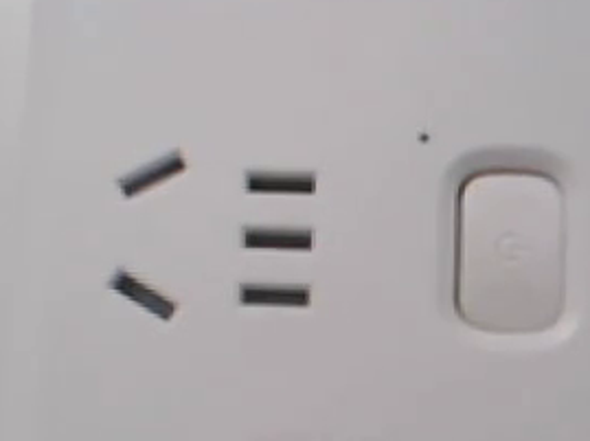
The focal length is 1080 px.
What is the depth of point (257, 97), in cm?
11.7
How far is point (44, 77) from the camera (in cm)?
12.0
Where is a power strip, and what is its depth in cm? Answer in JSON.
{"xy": [334, 398], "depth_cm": 11.1}
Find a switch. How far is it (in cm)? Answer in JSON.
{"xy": [509, 211], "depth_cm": 11.4}
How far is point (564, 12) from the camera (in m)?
0.117
